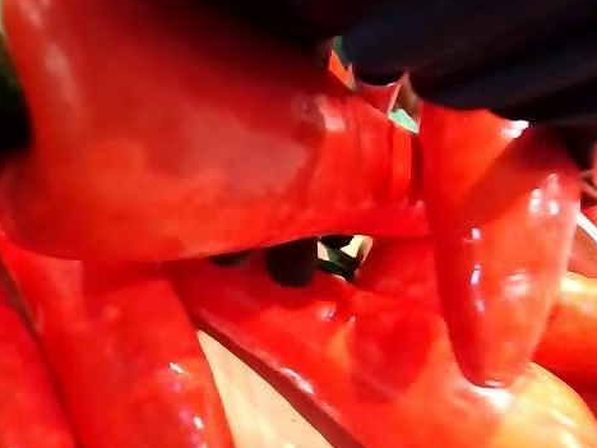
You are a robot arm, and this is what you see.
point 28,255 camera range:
4 in
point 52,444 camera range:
3 in
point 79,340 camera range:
4 in
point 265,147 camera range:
3 in
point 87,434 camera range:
4 in
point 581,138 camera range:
4 in
